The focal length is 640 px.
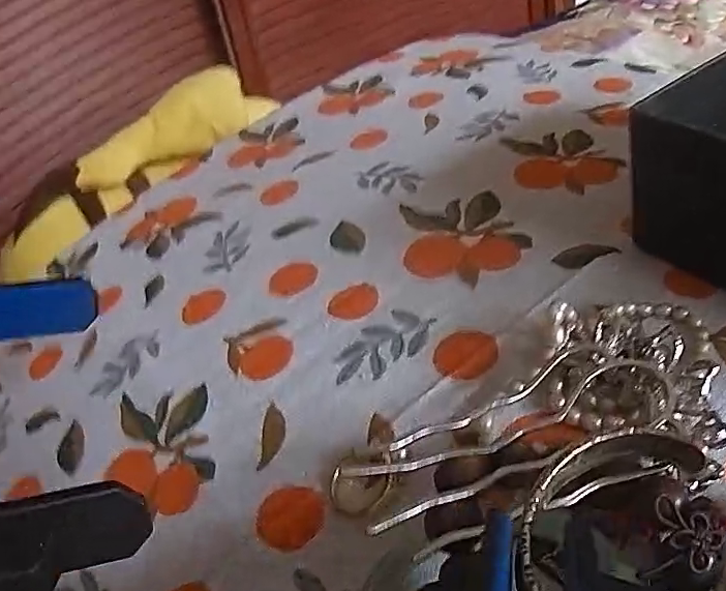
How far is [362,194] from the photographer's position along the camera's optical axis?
0.962 ft

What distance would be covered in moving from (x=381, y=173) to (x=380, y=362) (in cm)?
12.5

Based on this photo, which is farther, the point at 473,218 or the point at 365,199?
the point at 365,199

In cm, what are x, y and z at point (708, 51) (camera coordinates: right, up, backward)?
(62.4, 49.4, -103.1)

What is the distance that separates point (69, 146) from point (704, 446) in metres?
0.867

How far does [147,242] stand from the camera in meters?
0.323

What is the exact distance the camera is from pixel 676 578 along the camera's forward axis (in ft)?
0.373

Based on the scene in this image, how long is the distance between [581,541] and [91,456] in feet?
0.604

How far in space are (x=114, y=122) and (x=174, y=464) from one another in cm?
76.0

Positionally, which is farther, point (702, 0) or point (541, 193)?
point (702, 0)

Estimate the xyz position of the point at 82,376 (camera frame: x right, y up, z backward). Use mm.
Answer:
(-123, -30, -255)

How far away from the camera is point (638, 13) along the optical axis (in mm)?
1130

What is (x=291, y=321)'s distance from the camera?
0.237 metres

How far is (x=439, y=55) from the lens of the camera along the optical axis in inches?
16.41

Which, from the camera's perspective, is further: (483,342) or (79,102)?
(79,102)

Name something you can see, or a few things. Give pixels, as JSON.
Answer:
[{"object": "metal bangle", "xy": [666, 506]}]

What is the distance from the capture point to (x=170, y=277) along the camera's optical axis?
0.288 m

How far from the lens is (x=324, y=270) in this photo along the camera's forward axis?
0.255 metres
